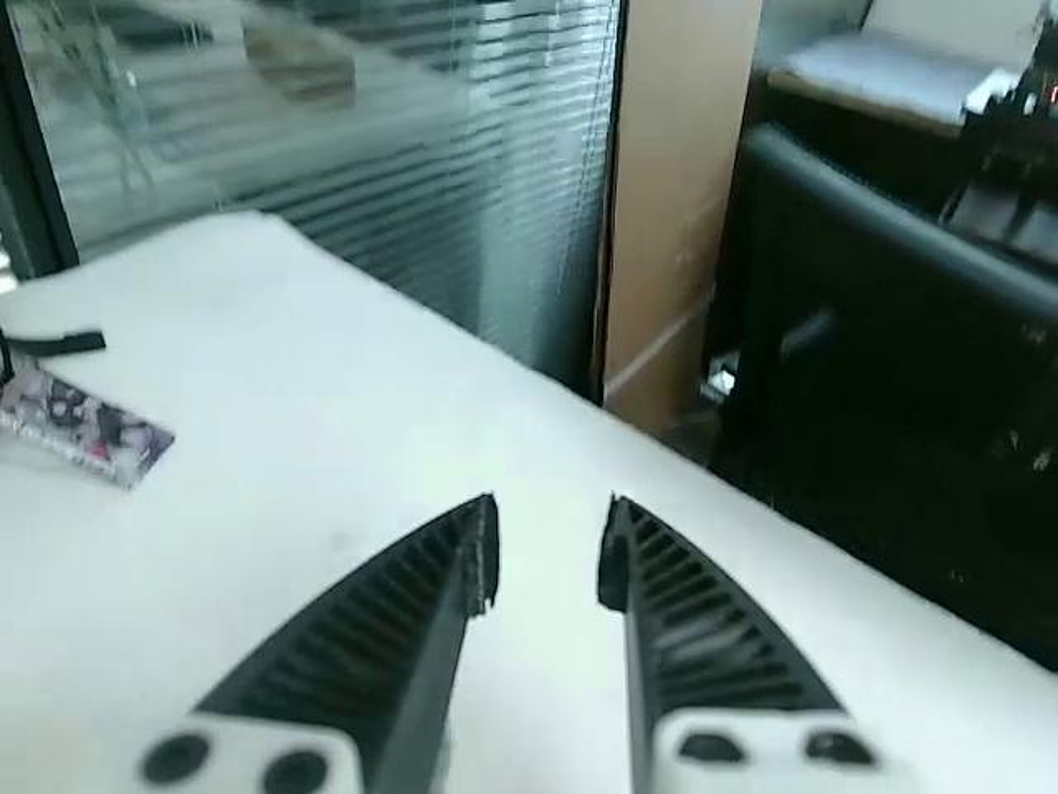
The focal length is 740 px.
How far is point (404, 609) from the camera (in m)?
0.10
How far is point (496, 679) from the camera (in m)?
0.39
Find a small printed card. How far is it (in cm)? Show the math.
Position in the image: (83, 434)
Edge pixels: (63, 459), (96, 397)
Apparent size = √((96 − 63)² + (459 − 397)²) = 70 px
Physical size ≈ 4.5 cm
Depth = focal length × physical size ÷ apparent size = 740 × 4.5 ÷ 70 = 47.6 cm
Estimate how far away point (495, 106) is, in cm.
96.9
